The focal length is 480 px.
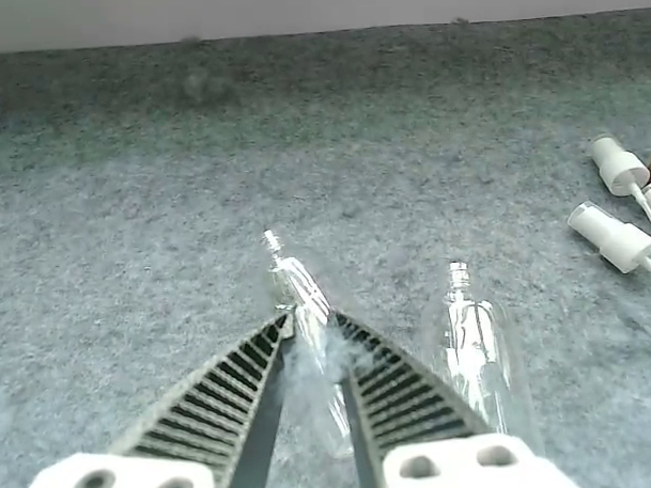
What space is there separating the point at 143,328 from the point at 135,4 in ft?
0.974

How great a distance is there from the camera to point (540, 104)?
0.371 m

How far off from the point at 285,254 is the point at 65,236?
5.11 inches

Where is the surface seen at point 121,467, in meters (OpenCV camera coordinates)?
(-0.032, 0.034, 0.075)

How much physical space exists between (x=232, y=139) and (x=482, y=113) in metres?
0.185

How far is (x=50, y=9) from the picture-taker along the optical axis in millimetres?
394

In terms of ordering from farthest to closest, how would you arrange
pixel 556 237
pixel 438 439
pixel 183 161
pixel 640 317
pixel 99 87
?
pixel 99 87 → pixel 183 161 → pixel 556 237 → pixel 640 317 → pixel 438 439

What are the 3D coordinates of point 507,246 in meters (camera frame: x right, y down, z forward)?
(0.104, 0.001, 0.279)

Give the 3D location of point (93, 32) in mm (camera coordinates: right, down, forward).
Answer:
(-198, -181, 414)

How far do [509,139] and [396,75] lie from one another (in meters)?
0.110

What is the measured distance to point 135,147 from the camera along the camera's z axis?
33.4 centimetres

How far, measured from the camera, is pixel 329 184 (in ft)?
1.022

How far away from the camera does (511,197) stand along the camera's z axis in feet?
1.001

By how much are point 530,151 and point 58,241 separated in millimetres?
307

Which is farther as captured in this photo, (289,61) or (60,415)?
(289,61)

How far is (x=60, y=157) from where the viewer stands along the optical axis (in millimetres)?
327

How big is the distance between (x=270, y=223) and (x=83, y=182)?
5.05 inches

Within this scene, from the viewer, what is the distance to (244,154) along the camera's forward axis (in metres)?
0.330

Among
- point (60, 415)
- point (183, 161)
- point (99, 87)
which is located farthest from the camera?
point (99, 87)

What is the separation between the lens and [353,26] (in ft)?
1.455

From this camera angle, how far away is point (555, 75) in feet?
1.300

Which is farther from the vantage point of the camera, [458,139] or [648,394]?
[458,139]

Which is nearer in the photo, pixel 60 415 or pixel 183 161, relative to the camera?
pixel 60 415
